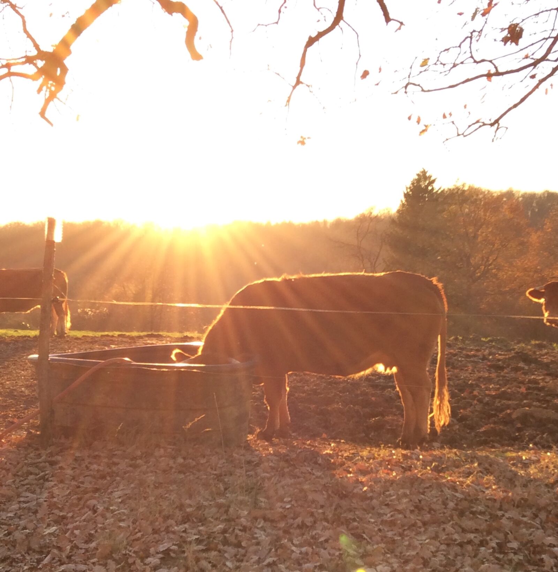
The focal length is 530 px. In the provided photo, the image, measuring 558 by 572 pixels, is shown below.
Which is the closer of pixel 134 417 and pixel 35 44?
pixel 134 417

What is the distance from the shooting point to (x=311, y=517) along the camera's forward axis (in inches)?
158

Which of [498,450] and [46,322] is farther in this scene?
[498,450]

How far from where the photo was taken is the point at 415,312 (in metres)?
6.82

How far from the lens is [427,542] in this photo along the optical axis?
12.0 feet

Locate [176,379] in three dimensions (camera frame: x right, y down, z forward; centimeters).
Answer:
(-106, 96, 547)

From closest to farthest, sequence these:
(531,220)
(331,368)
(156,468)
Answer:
(156,468), (331,368), (531,220)

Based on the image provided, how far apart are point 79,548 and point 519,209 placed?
36077mm

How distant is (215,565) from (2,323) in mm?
27547

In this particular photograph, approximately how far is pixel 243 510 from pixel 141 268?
35.4 m

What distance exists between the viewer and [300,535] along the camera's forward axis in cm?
379

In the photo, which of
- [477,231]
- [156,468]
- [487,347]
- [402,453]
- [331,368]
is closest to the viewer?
[156,468]

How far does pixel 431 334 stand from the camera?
6793mm

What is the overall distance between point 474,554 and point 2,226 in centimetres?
6174

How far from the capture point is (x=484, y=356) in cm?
1212

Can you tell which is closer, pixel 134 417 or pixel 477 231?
pixel 134 417

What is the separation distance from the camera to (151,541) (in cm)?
365

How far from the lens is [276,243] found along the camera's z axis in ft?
179

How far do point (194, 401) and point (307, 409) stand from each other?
3070 mm

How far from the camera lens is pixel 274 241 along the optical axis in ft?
180

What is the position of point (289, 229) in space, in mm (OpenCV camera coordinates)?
(1115, -6086, 57281)

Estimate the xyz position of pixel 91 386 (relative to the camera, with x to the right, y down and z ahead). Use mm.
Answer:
(-1963, 1057, 5543)

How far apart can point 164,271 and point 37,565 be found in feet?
94.8
